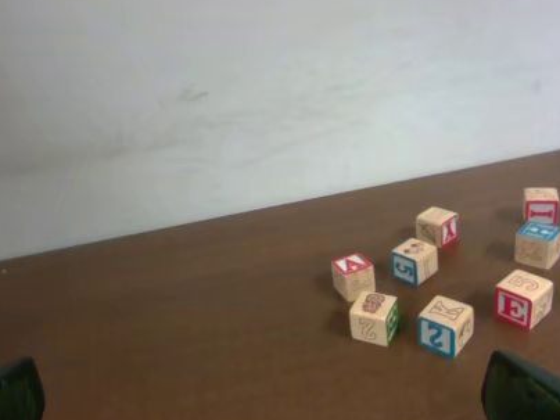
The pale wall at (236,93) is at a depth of 58.6 centimeters.
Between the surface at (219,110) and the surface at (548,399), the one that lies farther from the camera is the surface at (219,110).
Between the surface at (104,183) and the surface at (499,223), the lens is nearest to the surface at (499,223).
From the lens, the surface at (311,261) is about 50.2 centimeters away.
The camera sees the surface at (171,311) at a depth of 45.8 centimeters.
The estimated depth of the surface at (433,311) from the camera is 34.8 centimeters.
